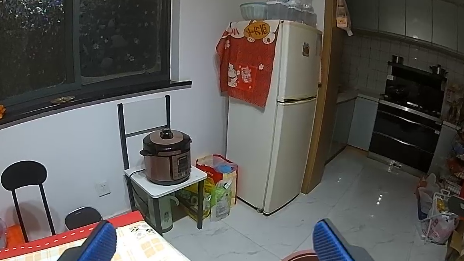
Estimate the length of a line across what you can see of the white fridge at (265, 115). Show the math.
True size: about 64.1 cm
Opposite edges: (228, 110), (313, 123)
Size in pixels = sqrt((313 - 228)^2 + (123 - 110)^2) = 86 px
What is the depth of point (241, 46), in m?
1.536
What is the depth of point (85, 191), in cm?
138.6
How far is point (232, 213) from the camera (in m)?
1.820
